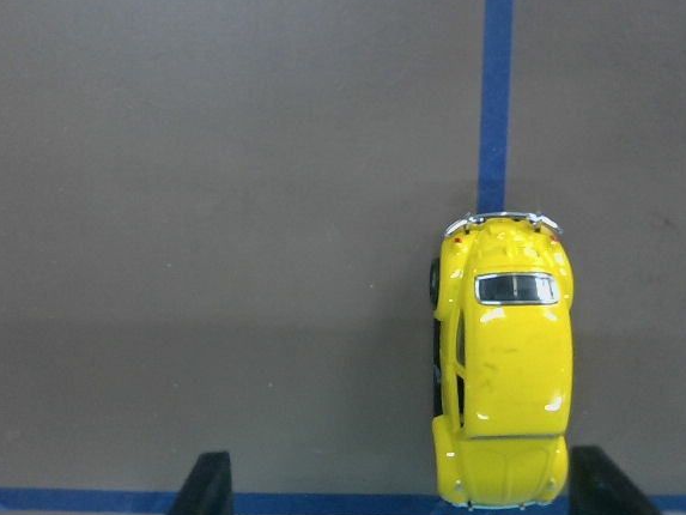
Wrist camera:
Tell me how far into the scene pixel (516, 370) sits, measured from the camera.
[A] 18 centimeters
[B] 8 centimeters
A
What distance separates pixel (20, 198) from the camera?
[A] 11 centimeters
[B] 3 centimeters
[C] 21 centimeters
[D] 6 centimeters
C
Work out how far pixel (401, 362) is from pixel (71, 181).
[A] 22 centimeters
[B] 14 centimeters
B
What's the camera's distance to pixel (401, 362)?
[A] 12 centimeters
[B] 39 centimeters
[C] 69 centimeters
[D] 22 centimeters
D
Work out how far pixel (128, 381) is from the camera's viewpoint.
[A] 10 centimeters
[B] 22 centimeters
B
Quick one: depth of pixel (43, 470)?
[A] 14 centimeters
[B] 23 centimeters
B
